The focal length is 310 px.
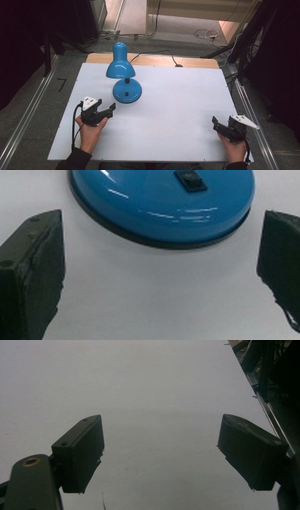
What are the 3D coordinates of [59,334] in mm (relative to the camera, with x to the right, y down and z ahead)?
(-44, 39, 150)

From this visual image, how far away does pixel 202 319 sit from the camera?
172mm

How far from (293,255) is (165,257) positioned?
10.8 cm

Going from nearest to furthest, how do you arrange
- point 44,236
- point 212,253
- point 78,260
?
point 44,236, point 78,260, point 212,253

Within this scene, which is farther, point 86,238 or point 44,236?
point 86,238

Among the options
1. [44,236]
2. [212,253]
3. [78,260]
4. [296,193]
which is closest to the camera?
[44,236]

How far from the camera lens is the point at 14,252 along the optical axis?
2.82 inches

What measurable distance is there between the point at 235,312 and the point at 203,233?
0.051 meters

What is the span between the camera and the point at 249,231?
22.3 cm

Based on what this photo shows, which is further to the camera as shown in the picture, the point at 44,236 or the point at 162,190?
the point at 162,190

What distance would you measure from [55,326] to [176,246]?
87mm

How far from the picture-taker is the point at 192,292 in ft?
0.593

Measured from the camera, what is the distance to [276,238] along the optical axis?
0.096 metres

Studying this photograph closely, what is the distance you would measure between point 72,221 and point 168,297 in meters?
0.077

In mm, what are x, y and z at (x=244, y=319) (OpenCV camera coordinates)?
(52, 36, 178)

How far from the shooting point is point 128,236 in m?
0.193

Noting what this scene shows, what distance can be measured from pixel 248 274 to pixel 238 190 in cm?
5.8

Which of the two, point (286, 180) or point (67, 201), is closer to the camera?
point (67, 201)

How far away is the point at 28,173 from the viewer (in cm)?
21.2

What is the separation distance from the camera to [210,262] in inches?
7.78

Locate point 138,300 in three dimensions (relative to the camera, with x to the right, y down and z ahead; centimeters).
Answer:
(-0.6, 2.4, 17.1)

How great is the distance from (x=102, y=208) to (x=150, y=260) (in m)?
0.045

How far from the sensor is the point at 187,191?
196 mm
